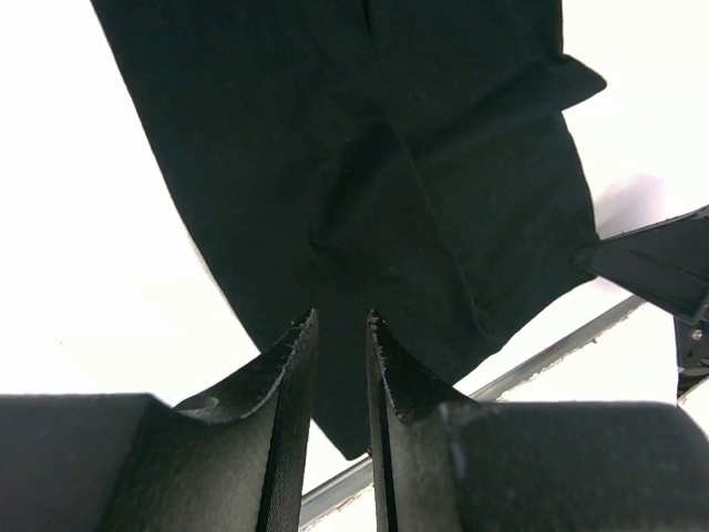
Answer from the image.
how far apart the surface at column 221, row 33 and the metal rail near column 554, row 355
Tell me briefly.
Approximately 30.6 centimetres.
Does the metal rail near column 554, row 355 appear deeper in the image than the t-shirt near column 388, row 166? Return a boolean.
true
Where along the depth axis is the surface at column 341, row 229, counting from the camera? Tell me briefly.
Roughly 24.2 centimetres.
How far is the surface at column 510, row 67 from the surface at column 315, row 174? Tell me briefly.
Approximately 14.3 centimetres.
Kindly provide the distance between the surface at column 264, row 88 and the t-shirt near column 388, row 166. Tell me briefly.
It comes to 7.8 centimetres.
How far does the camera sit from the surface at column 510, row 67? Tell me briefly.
I'd estimate 26.5 centimetres.
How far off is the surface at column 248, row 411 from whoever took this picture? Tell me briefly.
6.9 centimetres.
